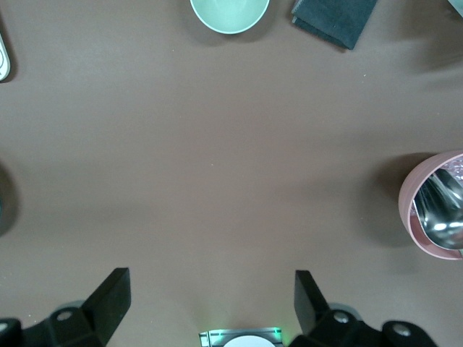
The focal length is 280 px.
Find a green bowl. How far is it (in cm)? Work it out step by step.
Location: (224, 16)
Opposite edges: (198, 16), (261, 16)
Apparent span = 261 − 198 = 63 px
True span ≈ 9.7 cm
Depth = focal length × true span / apparent span = 280 × 9.7 / 63 = 43.1 cm
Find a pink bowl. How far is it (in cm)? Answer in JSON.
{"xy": [420, 173], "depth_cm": 46.7}
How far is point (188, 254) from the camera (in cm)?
60.1
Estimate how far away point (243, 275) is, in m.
0.61
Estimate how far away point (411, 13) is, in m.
0.46
